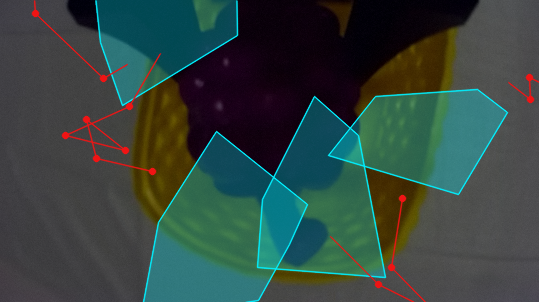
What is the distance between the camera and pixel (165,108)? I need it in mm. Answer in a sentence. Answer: The depth of pixel (165,108) is 212 mm.
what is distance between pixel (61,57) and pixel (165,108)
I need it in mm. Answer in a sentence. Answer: Between pixel (61,57) and pixel (165,108), the distance is 220 mm.
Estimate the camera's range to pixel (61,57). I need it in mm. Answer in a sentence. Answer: Along the camera's viewing axis, pixel (61,57) is 313 mm out.
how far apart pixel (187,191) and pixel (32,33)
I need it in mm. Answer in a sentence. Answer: Measured point to point, pixel (187,191) and pixel (32,33) are 339 mm apart.
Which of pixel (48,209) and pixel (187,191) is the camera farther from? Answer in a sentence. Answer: Between pixel (48,209) and pixel (187,191), the more distant from the lens is pixel (48,209).
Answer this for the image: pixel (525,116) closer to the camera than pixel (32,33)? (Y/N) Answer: Y
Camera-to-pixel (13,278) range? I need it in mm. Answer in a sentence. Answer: Pixel (13,278) is at a depth of 345 mm.
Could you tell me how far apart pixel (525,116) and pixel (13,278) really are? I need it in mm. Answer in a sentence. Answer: The actual distance between pixel (525,116) and pixel (13,278) is close to 704 mm.
